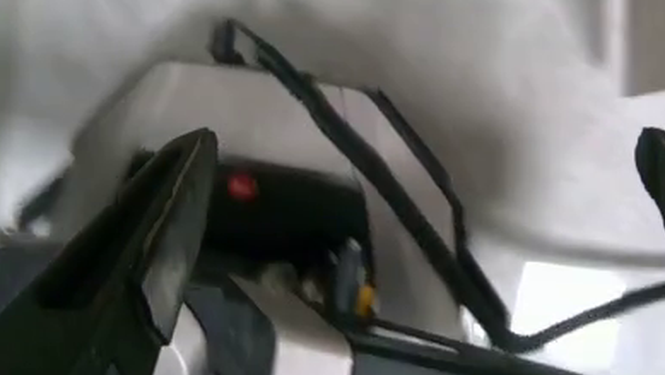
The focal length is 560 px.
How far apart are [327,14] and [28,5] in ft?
1.465

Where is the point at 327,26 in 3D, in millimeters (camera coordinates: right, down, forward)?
(-6, -227, 781)

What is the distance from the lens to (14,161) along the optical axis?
3.013 ft

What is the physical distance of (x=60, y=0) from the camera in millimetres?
882

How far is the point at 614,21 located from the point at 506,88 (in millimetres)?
159

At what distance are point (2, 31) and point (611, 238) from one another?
2.925ft

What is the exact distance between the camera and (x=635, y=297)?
0.700m

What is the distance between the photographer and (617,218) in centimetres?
69.7

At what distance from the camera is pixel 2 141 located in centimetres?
88.0

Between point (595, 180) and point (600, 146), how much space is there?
4.5cm

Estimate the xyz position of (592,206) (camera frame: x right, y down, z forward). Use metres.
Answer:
(0.341, 0.025, 0.704)

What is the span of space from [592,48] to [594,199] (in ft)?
0.644

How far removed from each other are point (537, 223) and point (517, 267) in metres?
0.067

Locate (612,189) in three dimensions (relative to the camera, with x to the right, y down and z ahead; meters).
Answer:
(0.365, 0.003, 0.694)

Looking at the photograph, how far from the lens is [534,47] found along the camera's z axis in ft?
2.305

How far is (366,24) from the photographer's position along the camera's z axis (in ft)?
2.508

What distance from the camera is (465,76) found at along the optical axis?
733mm

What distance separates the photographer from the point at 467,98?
0.736 m
